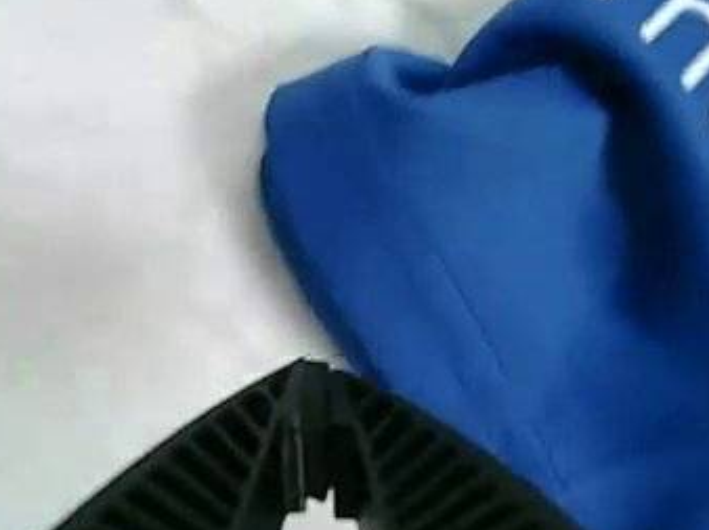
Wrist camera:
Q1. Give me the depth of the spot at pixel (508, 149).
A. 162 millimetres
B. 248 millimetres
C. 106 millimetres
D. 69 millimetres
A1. A

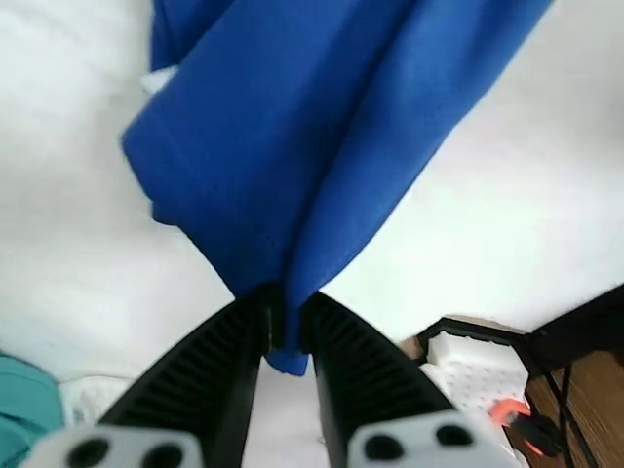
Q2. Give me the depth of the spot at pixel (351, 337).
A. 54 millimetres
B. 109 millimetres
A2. B

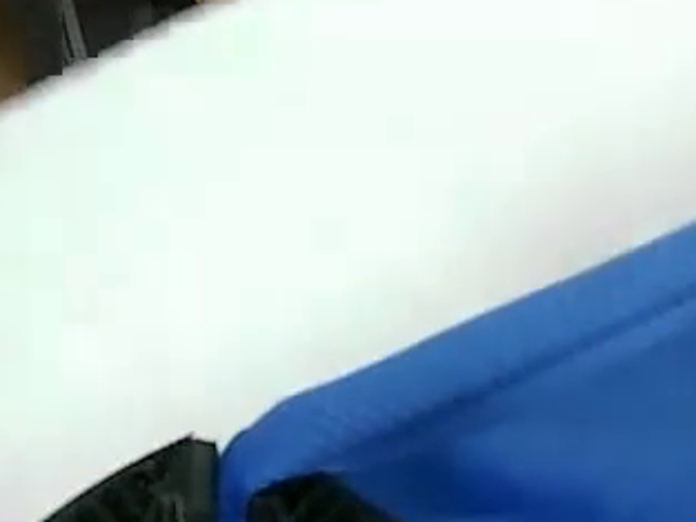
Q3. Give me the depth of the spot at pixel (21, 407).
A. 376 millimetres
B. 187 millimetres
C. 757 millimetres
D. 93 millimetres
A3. A

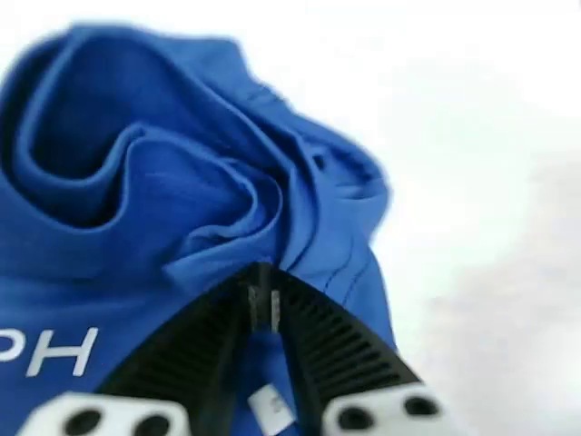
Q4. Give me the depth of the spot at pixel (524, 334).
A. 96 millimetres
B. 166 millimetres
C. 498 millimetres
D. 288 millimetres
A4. B

